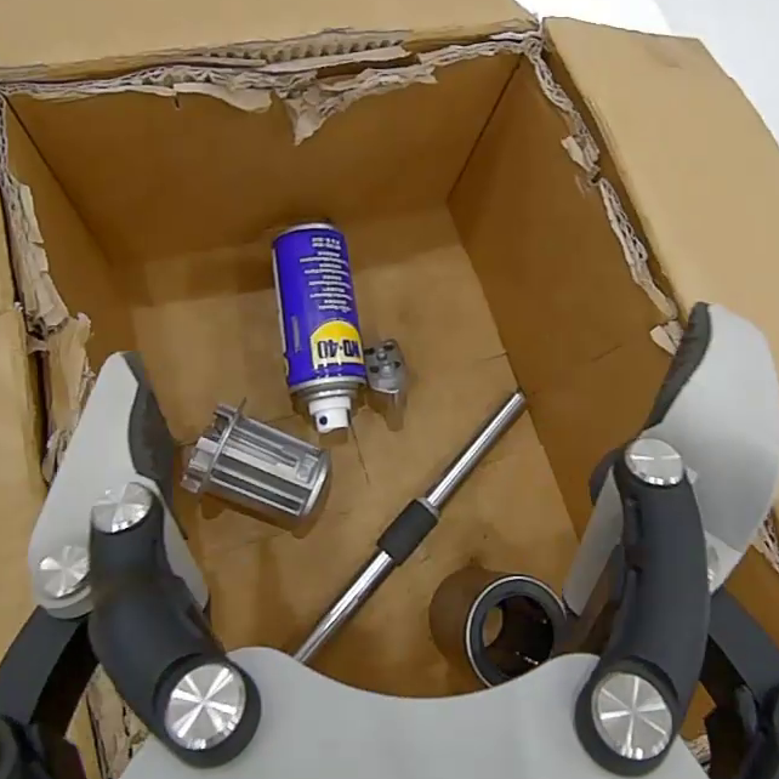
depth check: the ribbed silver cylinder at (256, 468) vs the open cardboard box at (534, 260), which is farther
The open cardboard box
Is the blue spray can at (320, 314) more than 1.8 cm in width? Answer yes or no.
Yes
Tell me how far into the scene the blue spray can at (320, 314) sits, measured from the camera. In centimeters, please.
32 cm
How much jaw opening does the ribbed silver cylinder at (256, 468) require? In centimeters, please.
4 cm
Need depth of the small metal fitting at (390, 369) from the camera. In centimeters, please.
34 cm
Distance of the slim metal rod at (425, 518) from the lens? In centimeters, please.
32 cm
